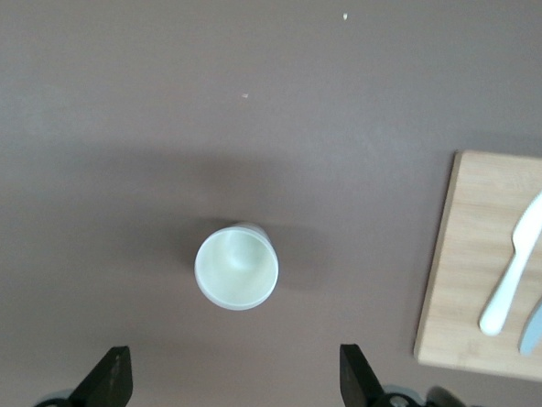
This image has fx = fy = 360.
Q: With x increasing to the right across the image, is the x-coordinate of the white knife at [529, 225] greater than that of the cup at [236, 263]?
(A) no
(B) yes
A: B
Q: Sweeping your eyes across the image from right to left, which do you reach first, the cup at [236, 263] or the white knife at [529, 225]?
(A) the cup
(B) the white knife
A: B
